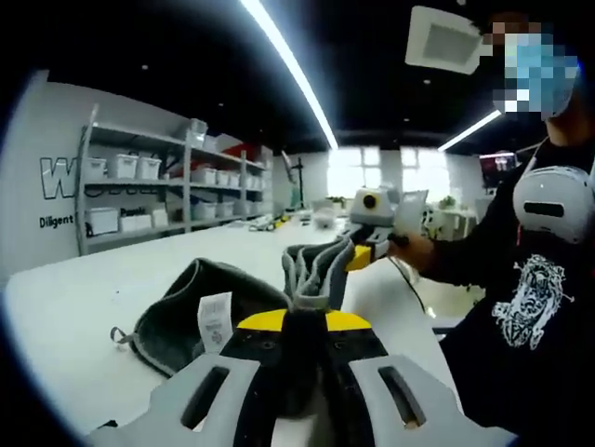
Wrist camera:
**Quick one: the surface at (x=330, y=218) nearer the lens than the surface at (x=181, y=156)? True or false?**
True.

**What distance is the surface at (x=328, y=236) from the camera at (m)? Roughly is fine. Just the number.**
1.0

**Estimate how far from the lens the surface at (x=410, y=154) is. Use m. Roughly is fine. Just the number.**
5.2

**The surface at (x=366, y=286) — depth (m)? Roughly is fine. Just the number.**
0.4

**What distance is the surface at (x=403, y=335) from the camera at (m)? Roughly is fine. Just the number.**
0.2

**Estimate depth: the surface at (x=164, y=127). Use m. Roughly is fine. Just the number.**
2.4

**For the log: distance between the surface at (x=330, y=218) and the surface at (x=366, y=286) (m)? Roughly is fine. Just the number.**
0.9

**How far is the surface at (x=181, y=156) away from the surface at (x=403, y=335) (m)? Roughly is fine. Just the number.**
3.4

